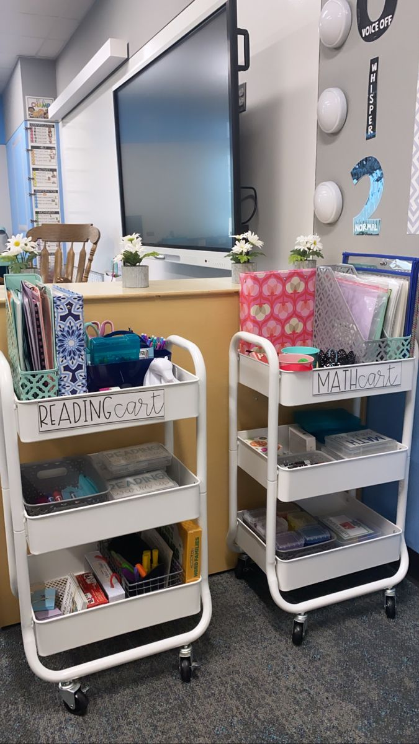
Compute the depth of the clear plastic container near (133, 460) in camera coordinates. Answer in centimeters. 206.6 cm
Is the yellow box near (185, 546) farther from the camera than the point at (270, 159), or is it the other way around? the point at (270, 159)
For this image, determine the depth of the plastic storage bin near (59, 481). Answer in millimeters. 2079 mm
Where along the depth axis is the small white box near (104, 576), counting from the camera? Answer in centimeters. 206.7 cm
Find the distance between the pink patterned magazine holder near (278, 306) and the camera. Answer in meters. 2.174 m
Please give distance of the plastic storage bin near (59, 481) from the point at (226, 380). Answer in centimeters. 54.5 cm
